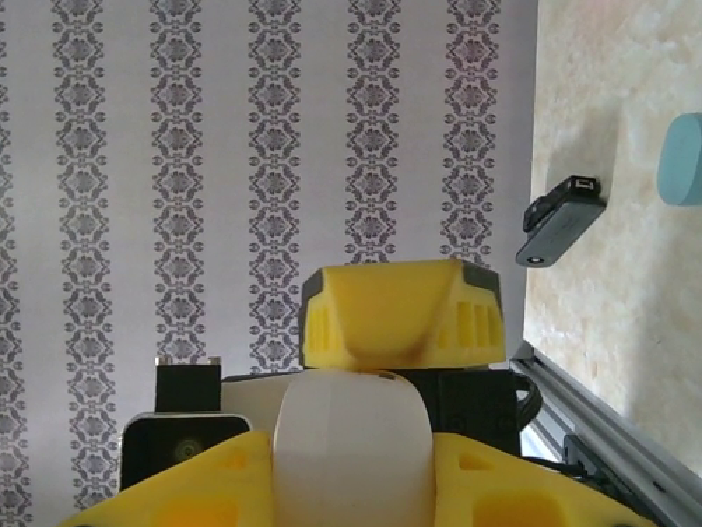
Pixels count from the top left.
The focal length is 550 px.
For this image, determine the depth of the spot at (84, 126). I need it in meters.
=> I'd say 0.743 m.
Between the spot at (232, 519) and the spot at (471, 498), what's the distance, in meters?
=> My estimate is 0.032 m.
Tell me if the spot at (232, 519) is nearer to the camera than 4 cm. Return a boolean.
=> False
